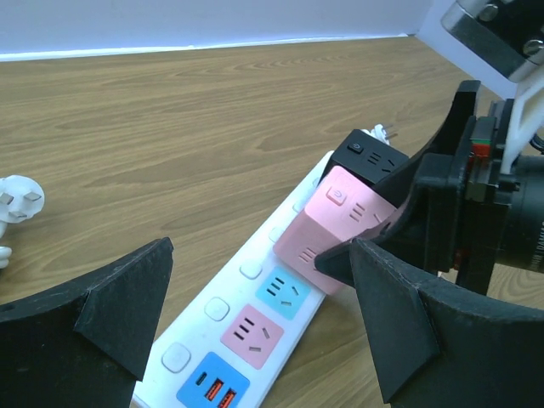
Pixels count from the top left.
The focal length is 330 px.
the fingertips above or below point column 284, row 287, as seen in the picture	Above.
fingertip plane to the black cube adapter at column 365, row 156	13.2 centimeters.
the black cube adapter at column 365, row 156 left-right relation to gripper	Right.
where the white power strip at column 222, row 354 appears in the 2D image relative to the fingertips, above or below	Below.
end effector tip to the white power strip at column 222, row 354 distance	10.8 centimeters.
